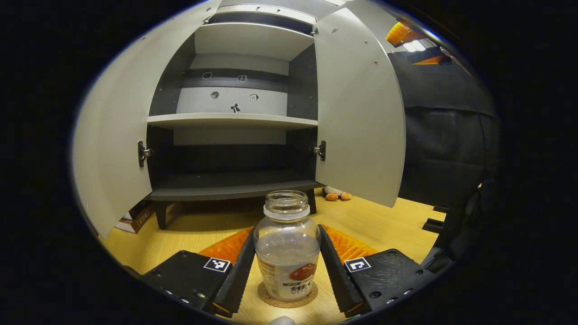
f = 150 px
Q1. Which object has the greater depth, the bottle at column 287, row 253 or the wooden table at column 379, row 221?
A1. The wooden table, I'd say.

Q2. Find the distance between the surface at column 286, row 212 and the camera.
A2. Close to 108 millimeters.

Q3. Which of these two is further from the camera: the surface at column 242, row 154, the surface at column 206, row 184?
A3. I think the surface at column 242, row 154.

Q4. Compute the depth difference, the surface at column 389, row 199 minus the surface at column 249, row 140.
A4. Approximately -335 millimeters.

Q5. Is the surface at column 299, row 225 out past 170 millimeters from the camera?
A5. No.

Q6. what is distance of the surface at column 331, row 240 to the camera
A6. It's roughly 105 millimeters from the lens.

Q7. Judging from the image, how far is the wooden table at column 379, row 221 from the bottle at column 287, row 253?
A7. About 418 millimeters.

